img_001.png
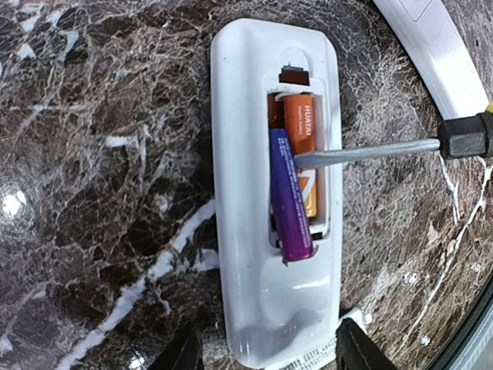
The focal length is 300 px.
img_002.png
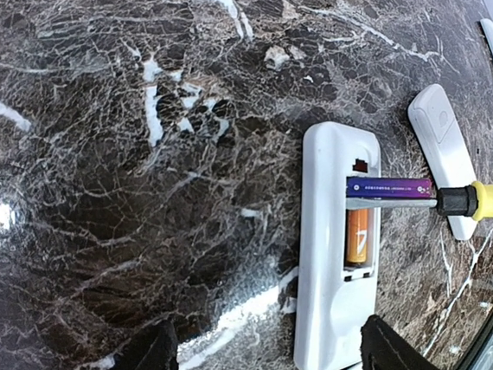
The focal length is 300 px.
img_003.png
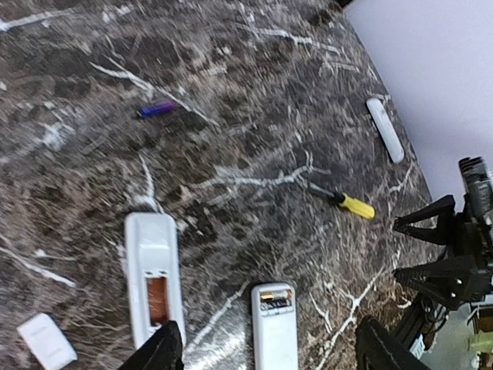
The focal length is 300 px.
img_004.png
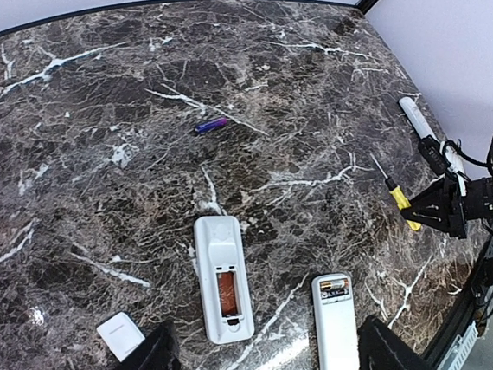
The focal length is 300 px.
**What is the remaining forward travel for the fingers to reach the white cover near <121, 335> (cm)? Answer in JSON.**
{"value_cm": 8.8}

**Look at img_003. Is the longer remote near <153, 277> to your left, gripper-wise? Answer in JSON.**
{"value": true}

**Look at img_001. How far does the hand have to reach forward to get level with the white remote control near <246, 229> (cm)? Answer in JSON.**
{"value_cm": 1.4}

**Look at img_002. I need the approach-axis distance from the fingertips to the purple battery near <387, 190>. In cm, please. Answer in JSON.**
{"value_cm": 5.5}

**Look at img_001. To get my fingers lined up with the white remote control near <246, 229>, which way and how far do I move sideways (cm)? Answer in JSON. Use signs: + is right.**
{"right_cm": -0.8}

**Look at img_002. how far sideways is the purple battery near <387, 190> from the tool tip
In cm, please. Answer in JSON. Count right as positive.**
{"right_cm": 5.6}

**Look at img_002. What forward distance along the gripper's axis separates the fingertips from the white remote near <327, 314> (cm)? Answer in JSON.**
{"value_cm": 2.7}

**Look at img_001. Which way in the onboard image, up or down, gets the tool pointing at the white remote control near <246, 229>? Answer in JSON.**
{"value": "up"}

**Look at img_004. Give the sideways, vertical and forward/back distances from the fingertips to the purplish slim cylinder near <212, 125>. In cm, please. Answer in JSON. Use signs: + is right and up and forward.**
{"right_cm": -6.6, "up_cm": 0.0, "forward_cm": 28.8}

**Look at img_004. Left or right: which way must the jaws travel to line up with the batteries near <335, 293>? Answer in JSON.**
{"value": "right"}

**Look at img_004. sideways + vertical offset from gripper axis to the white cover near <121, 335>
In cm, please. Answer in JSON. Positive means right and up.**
{"right_cm": -13.7, "up_cm": -14.4}

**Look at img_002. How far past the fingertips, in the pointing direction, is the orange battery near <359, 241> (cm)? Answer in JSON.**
{"value_cm": 5.4}

